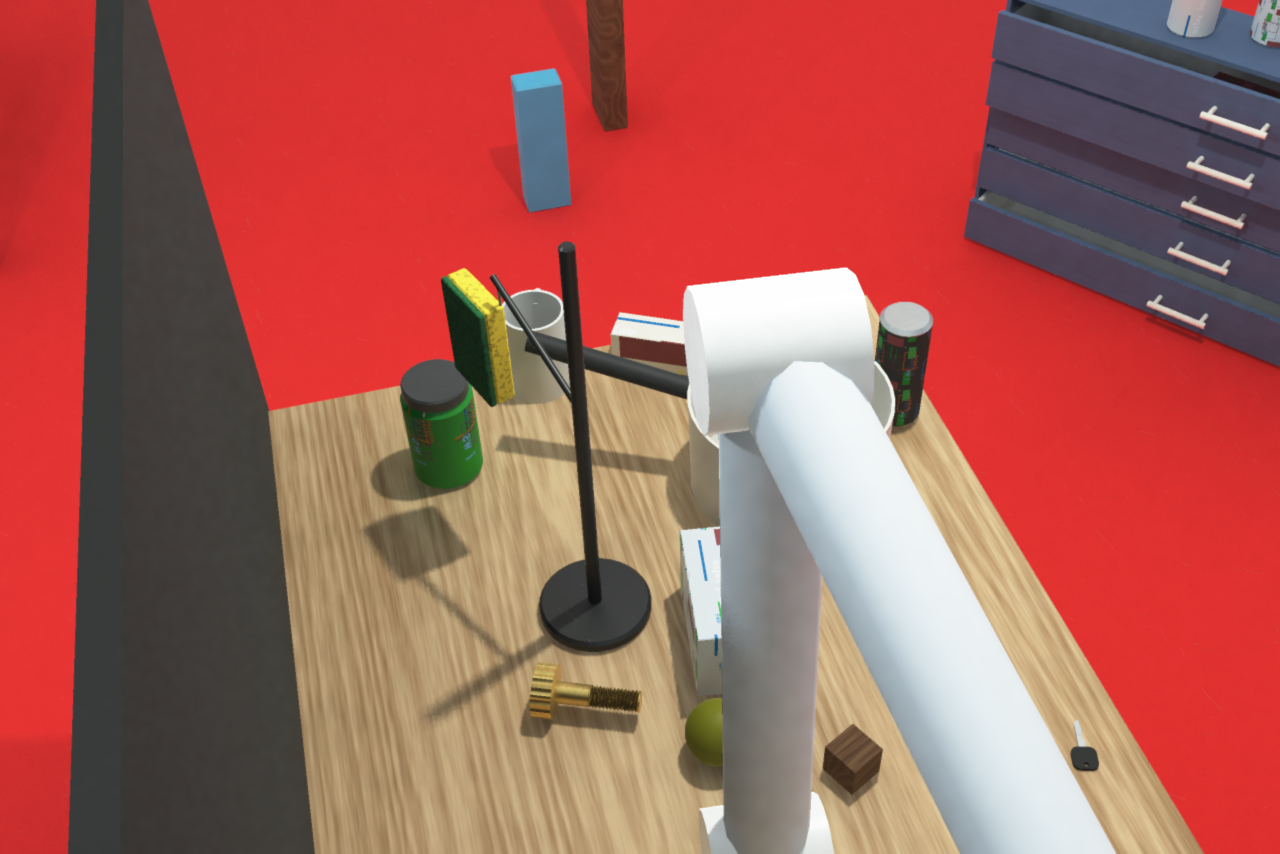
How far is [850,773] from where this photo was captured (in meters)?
1.16

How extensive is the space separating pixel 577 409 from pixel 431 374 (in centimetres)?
29.5

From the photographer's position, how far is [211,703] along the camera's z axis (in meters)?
0.81

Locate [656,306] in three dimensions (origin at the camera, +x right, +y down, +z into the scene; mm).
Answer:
(31, -225, 2620)

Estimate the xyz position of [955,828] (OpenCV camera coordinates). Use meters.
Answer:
(0.142, 0.181, 0.632)

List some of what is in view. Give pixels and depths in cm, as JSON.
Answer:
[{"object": "jar", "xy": [441, 424], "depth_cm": 137.0}, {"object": "bolt", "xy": [574, 694], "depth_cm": 121.7}]

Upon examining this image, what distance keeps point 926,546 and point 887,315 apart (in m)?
0.77

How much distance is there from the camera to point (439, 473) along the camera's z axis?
4.650 feet

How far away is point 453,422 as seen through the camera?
137.4 cm

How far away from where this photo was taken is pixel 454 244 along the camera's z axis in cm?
277.5

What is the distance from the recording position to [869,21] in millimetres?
3360

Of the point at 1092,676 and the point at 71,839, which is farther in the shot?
the point at 1092,676

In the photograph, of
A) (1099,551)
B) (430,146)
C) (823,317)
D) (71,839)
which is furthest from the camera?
(430,146)

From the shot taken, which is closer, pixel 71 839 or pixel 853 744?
pixel 71 839

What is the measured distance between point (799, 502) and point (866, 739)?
1.753 ft

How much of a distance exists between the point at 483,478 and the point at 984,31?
7.613 feet

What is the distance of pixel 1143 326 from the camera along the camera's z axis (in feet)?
8.33

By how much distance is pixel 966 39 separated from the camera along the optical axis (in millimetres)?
3286
